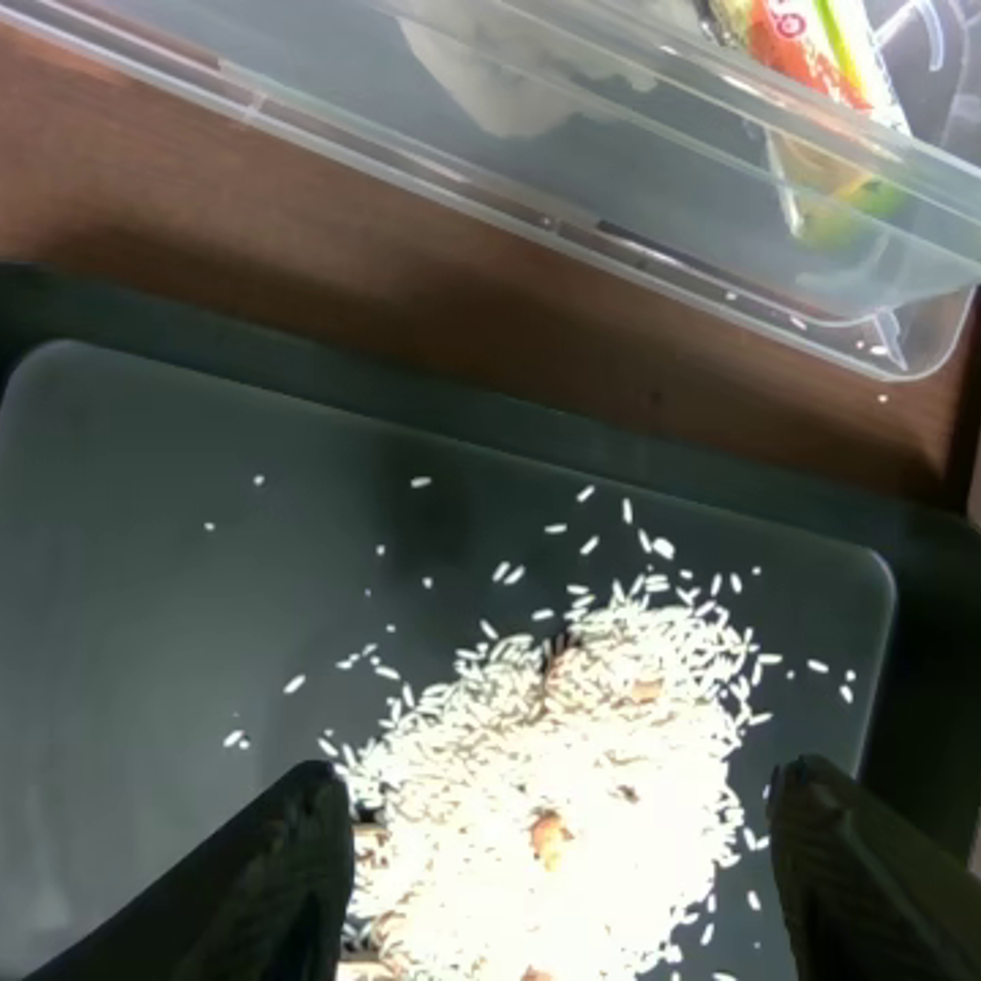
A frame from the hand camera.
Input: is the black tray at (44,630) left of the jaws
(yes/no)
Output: Yes.
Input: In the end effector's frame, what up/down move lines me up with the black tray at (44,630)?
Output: Down 5.4 cm.
